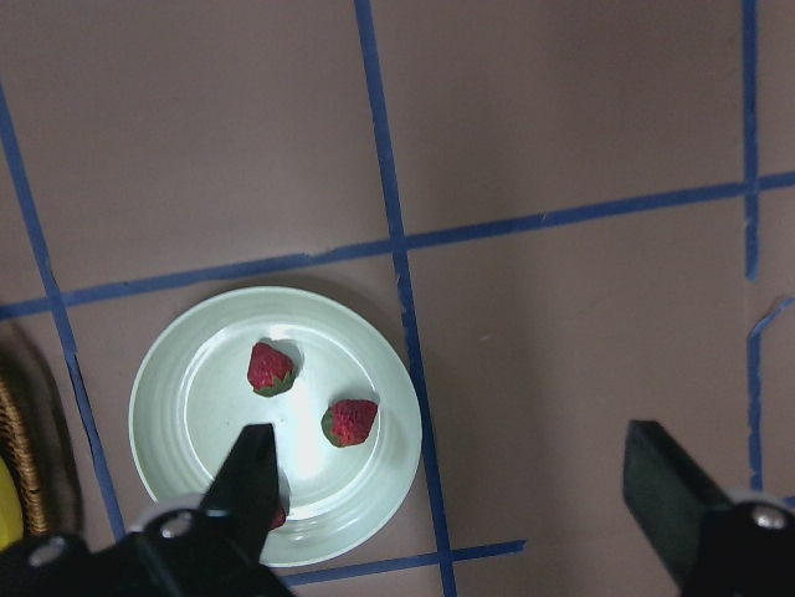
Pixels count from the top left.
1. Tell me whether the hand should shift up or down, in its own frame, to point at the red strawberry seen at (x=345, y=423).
down
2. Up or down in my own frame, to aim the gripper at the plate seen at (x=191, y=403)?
down
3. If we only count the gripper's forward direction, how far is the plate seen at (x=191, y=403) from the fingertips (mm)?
230
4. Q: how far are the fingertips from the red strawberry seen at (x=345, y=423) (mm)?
235
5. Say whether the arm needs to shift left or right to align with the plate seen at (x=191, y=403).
left
